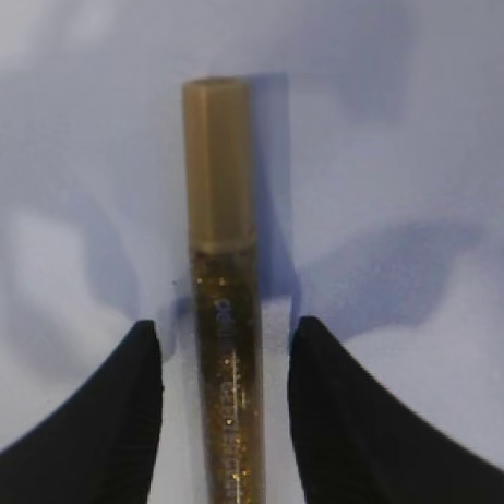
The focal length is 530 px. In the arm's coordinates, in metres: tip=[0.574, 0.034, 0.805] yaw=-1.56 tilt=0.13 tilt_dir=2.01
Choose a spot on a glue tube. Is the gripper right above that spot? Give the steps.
Glue tube: at (223, 309)
Spot straight below the gripper: (221, 334)
Offset right in the picture: about 0.001 m
Offset up in the picture: about 0.013 m
Picture right, in the arm's axes = (cos(yaw), sin(yaw)) = (cos(-1.56), sin(-1.56)) = (0.011, -1.000)
Picture up, in the arm's axes = (-sin(yaw), cos(yaw)) = (1.000, 0.011)
Move = offset right * picture right + offset up * picture up = 0.001 * (0.011, -1.000) + 0.013 * (1.000, 0.011) = (0.013, -0.001) m
Target = tip + move = (0.574, 0.034) + (0.013, -0.001) = (0.587, 0.033) m
Length of the move = sqrt(0.013^2 + (-0.001)^2) = 0.013 m
Lined up (within 0.02 m)? 0.013 < 0.02, so yes
